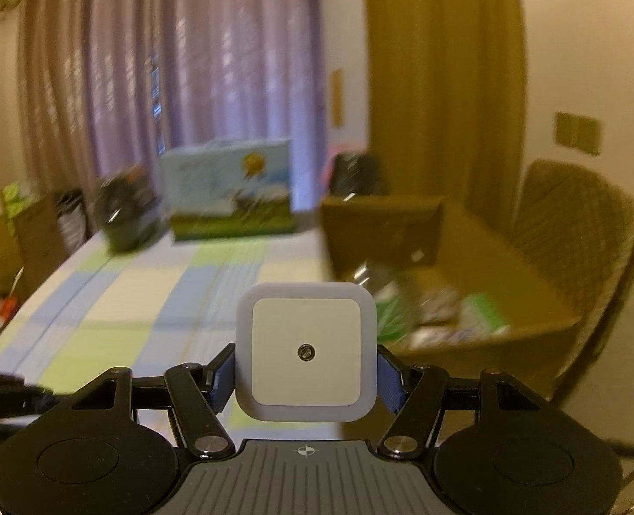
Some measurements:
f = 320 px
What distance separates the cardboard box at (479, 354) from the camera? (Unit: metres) 0.201 m.
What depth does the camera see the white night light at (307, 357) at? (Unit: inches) 4.8 in.
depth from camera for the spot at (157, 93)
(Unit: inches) 51.4 in.
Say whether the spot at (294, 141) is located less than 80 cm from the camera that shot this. Nope.
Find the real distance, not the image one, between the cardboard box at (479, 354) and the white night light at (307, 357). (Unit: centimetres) 14.6 cm.
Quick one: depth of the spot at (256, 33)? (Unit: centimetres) 126.3 cm.
